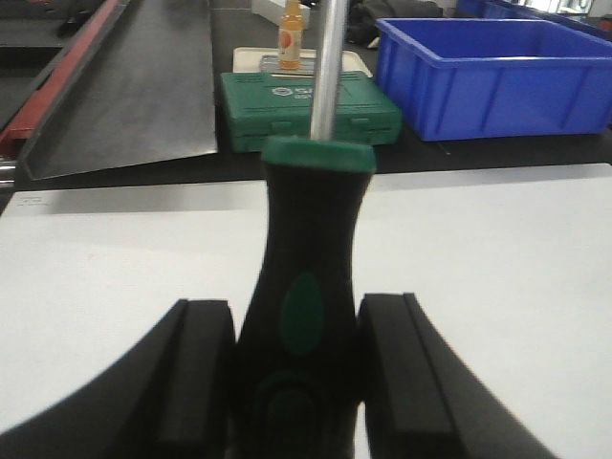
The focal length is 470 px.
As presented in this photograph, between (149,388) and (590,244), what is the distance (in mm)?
857

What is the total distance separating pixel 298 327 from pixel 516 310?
62.3 centimetres

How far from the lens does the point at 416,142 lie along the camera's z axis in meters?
0.981

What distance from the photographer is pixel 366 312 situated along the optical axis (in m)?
0.102

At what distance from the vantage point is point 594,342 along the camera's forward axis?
23.37 inches

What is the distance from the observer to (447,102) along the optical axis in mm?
933

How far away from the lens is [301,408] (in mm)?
100

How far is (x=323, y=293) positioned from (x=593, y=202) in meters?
0.958

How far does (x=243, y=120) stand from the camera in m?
0.865

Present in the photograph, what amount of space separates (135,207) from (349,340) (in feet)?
2.466

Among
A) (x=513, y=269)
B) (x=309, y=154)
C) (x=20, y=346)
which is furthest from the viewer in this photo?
(x=513, y=269)

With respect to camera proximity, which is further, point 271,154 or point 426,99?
point 426,99

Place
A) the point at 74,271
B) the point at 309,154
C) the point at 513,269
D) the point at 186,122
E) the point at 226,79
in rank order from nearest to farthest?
the point at 309,154
the point at 74,271
the point at 513,269
the point at 186,122
the point at 226,79

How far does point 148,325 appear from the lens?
0.583 metres

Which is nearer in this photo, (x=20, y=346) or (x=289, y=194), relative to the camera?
(x=289, y=194)

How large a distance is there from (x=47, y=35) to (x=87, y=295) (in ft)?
5.486

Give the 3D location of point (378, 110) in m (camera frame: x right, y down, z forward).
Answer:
(0.162, -0.193, 0.922)

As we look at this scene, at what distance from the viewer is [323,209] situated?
96 mm

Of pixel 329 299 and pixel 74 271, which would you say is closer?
pixel 329 299

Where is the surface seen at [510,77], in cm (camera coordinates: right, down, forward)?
(41.7, -25.6, 92.4)

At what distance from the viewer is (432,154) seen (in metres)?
0.963

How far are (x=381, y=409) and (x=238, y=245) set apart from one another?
653 millimetres

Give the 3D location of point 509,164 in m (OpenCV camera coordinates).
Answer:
(0.443, -0.092, 0.985)
